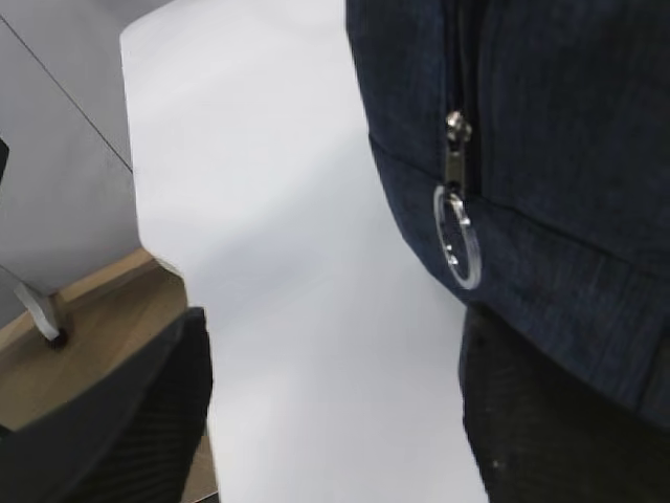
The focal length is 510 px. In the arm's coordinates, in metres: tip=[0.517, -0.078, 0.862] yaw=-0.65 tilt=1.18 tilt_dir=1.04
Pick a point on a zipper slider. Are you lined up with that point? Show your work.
Zipper slider: pixel (459, 131)
Spot straight below the gripper: (407, 476)
Gap right in the picture ≈ 0.039 m
Gap up in the picture ≈ 0.038 m
Picture right, in the arm's axes = (cos(yaw), sin(yaw)) = (cos(-0.65), sin(-0.65)) = (0.796, -0.605)
Picture up, in the arm's axes = (-sin(yaw), cos(yaw)) = (0.605, 0.796)
Move = gap right × picture right + gap up × picture up = 0.039 × (0.796, -0.605) + 0.038 × (0.605, 0.796) = (0.054, 0.007) m
Target = tip + move = (0.517, -0.078) + (0.054, 0.007) = (0.571, -0.071) m
Distance to move = √(0.054² + 0.007²) = 0.054 m
Lined up (within 0.02 m)? 0.054 ≥ 0.02, so no
